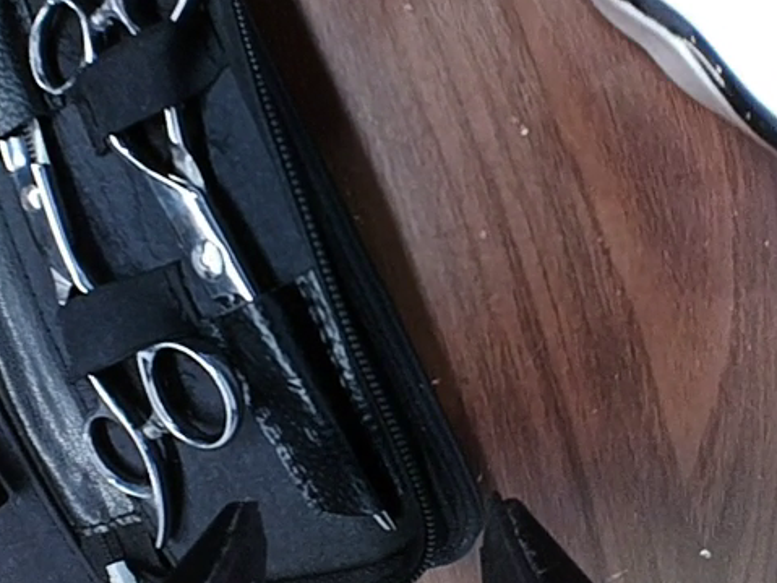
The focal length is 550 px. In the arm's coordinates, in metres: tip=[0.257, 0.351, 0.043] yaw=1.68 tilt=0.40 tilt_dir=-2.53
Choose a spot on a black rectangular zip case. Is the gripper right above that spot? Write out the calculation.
Black rectangular zip case: at (343, 455)
Spot straight below the gripper: (388, 484)
Offset right in the picture ≈ -0.009 m
Offset up in the picture ≈ 0.007 m
Picture right, in the arm's axes = (cos(yaw), sin(yaw)) = (cos(1.68), sin(1.68)) = (-0.109, 0.994)
Picture up, in the arm's axes = (-sin(yaw), cos(yaw)) = (-0.994, -0.109)
Move = offset right × picture right + offset up × picture up = -0.009 × (-0.109, 0.994) + 0.007 × (-0.994, -0.109) = (-0.006, -0.010) m
Target = tip + move = (0.257, 0.351) + (-0.006, -0.010) = (0.251, 0.341) m
Length of the move = √((-0.006)² + (-0.010)²) = 0.012 m
Lined up (within 0.02 m)? 0.012 < 0.02, so yes
